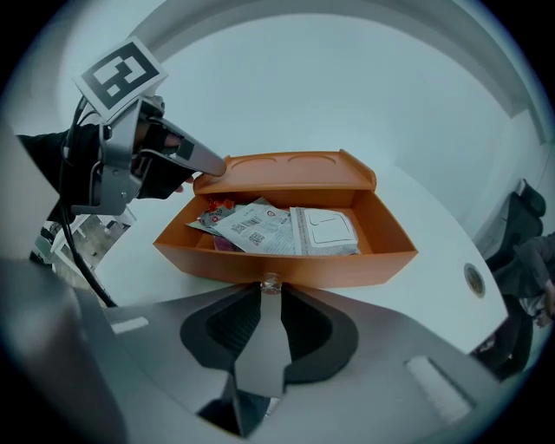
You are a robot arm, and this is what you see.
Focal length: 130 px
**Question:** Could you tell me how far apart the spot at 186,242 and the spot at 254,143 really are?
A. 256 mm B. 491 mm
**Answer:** B. 491 mm

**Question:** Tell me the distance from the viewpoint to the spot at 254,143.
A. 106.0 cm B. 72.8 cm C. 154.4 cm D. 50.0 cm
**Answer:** D. 50.0 cm

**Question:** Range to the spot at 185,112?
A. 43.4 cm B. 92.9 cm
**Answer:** A. 43.4 cm

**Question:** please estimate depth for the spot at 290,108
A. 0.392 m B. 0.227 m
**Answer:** A. 0.392 m

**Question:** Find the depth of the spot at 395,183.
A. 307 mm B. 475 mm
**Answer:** A. 307 mm

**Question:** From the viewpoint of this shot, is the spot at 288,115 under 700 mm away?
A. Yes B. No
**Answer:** A. Yes

